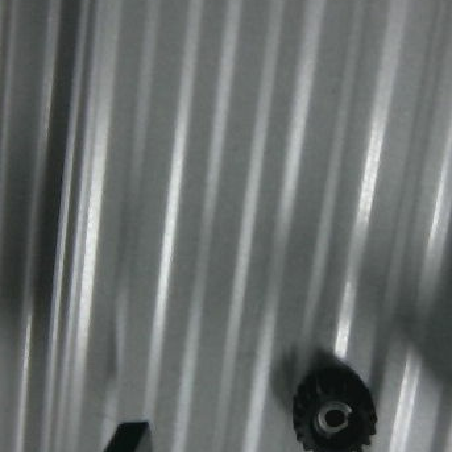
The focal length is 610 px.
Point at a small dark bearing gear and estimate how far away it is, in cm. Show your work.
Position in the image: (335, 419)
Edges: (294, 425), (372, 403)
Size in the image = √((372 - 294)² + (425 - 403)²) = 81 px
True size ≈ 2.1 cm
Depth = focal length · true size / size in the image = 610 · 2.1 / 81 = 15.8 cm
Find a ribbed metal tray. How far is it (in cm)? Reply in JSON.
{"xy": [392, 136], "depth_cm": 15.7}
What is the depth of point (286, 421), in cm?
17.0
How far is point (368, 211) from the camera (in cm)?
16.1
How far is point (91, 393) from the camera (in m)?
0.17
